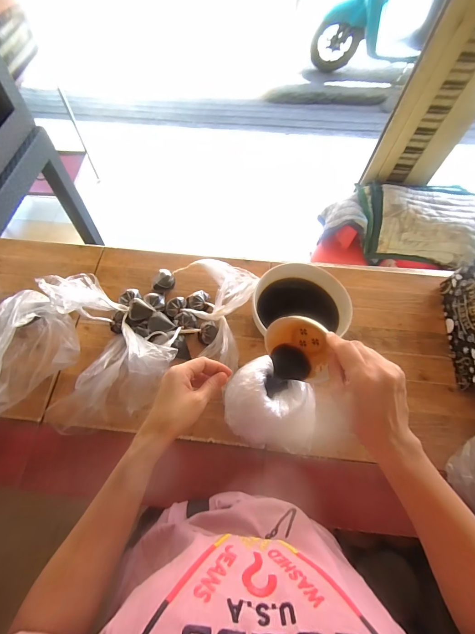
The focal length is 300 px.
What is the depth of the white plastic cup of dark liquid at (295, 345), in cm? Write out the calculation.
Endpoints: (265, 347), (327, 347)
Physical span ≈ 9.1 cm
Span in the image = 327 - 265 = 62 px
Depth = focal length × physical span / span in the image = 300 × 9.1 / 62 = 44.0 cm
